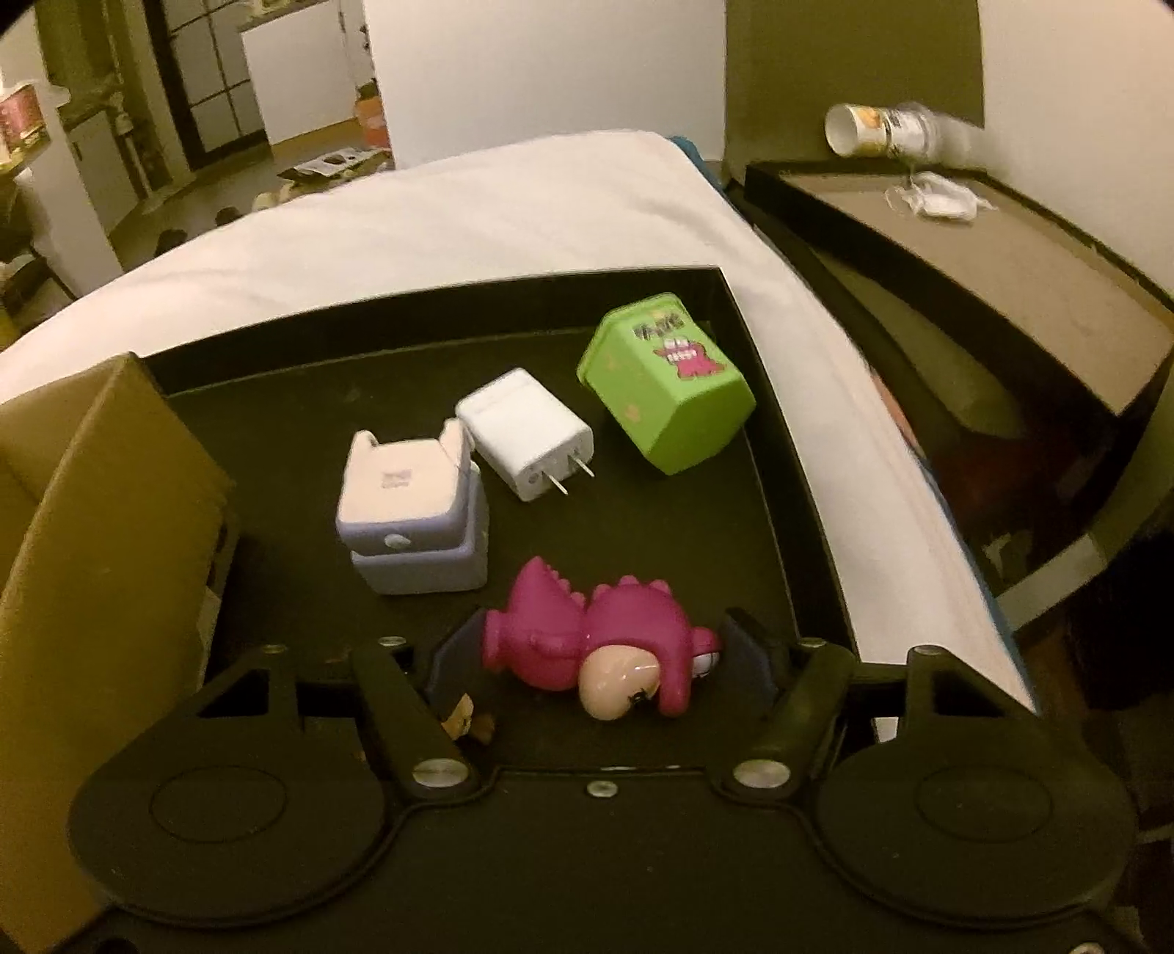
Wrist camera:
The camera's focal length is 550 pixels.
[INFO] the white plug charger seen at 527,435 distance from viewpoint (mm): 210
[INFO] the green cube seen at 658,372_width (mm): 46
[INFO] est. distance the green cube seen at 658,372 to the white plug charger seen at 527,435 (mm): 56
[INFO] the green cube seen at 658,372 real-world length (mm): 70
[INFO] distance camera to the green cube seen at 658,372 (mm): 191
